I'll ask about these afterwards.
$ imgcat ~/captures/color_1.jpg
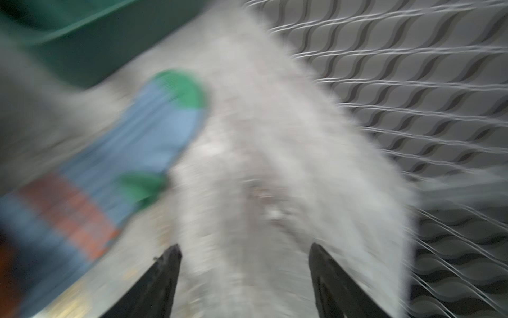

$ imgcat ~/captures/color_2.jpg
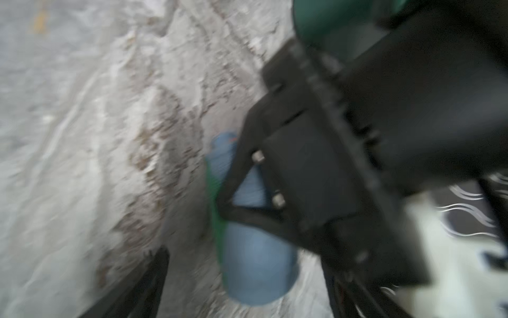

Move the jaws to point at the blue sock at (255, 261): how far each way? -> right by 0.007 m, down by 0.017 m
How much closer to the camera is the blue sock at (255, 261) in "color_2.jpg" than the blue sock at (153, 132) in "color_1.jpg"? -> 0.132 m
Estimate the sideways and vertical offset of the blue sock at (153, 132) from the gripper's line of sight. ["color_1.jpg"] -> left by 0.121 m, up by 0.005 m
